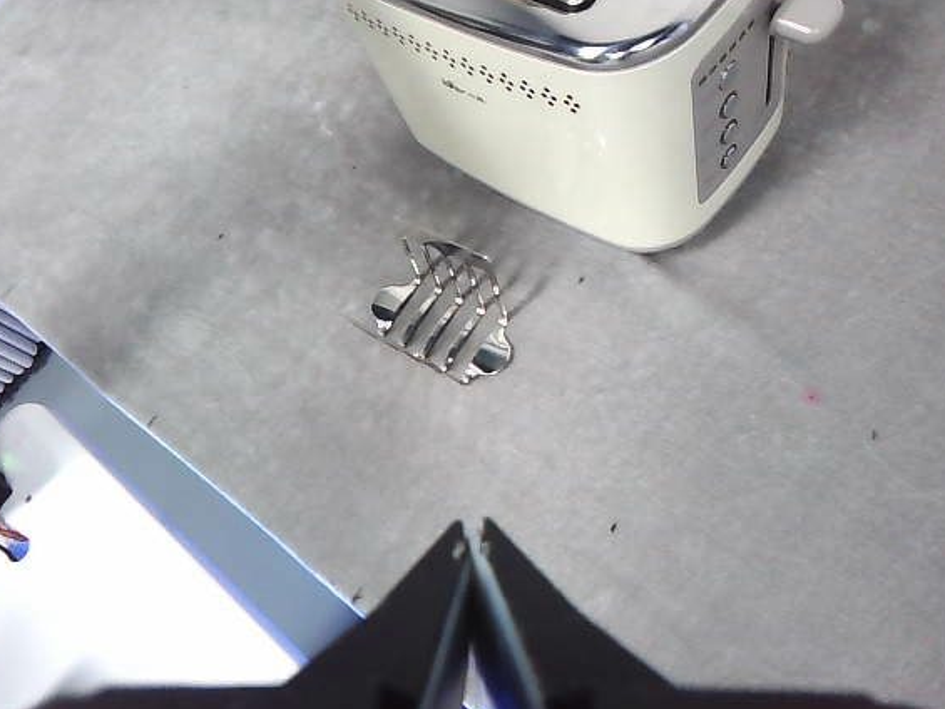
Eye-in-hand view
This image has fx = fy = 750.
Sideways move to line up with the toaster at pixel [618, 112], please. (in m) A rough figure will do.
Right 0.07 metres.

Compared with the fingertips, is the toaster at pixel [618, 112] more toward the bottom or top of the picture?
Top.

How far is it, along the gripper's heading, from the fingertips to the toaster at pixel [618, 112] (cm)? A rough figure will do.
28 centimetres.

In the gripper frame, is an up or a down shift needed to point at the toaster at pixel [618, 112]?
Up.

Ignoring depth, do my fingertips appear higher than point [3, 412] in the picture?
No.

